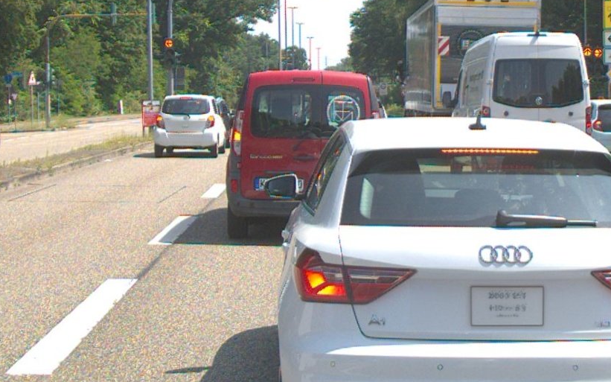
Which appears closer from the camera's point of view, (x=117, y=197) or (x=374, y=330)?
(x=374, y=330)

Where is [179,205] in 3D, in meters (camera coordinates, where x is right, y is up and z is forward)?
(-1.79, -0.18, 17.24)

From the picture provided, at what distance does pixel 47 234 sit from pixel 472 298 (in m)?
9.59

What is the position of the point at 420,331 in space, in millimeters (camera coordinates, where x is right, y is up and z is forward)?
(422, -490, 4451)

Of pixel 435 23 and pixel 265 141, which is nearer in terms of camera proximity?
pixel 265 141

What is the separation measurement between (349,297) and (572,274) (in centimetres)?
85

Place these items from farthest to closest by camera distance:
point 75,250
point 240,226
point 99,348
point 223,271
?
1. point 240,226
2. point 75,250
3. point 223,271
4. point 99,348

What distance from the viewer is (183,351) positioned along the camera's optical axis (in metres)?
7.50

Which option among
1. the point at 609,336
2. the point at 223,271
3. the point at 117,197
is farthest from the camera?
the point at 117,197

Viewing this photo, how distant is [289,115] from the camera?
49.1 ft

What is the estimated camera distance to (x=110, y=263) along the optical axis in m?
11.3

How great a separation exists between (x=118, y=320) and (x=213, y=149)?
22240 millimetres

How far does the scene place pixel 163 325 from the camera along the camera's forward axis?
814 cm

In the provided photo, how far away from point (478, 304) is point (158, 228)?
1003 centimetres

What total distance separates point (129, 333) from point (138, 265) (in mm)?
3206

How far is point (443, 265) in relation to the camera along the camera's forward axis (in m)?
4.46

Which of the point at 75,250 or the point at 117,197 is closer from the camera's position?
the point at 75,250

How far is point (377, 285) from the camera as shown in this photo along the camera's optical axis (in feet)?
14.9

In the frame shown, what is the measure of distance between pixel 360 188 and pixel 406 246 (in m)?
0.31

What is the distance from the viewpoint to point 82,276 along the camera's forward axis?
1050 cm

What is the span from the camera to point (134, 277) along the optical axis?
33.7 feet

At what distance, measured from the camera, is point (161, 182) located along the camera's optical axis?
71.0ft

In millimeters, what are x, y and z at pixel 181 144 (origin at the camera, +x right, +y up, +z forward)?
(-3108, 1106, 30257)
